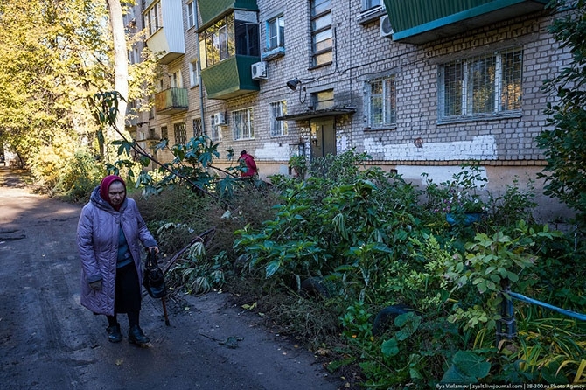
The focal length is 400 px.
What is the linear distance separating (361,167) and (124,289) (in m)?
8.37

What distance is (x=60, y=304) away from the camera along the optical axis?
5.12 m

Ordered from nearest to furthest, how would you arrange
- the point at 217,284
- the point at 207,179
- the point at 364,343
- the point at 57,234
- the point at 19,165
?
the point at 364,343, the point at 217,284, the point at 207,179, the point at 57,234, the point at 19,165

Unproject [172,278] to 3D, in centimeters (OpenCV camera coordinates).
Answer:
(-173, 120, 582)

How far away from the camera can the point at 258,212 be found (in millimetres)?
6039

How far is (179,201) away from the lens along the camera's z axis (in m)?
8.09

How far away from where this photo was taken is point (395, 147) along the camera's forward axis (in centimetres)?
1019

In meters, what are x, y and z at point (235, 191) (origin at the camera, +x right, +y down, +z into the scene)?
(-1.03, -0.05, 7.26)

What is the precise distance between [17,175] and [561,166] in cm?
3282

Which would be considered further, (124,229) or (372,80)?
(372,80)

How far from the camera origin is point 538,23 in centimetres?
732

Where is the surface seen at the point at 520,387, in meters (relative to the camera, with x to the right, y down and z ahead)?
(1.31, 1.11, 2.33)

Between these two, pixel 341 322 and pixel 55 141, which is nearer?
pixel 341 322

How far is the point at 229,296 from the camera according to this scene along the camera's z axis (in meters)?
5.12

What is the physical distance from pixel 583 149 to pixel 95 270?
15.1 feet

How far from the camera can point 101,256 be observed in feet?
12.3

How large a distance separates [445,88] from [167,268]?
283 inches

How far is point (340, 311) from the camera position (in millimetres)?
3957

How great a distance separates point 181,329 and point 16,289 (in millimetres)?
3047

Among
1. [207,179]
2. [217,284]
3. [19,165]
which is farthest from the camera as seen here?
[19,165]

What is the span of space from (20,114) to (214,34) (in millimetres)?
8949

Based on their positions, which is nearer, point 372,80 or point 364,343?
point 364,343

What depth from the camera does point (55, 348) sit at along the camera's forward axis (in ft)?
13.0
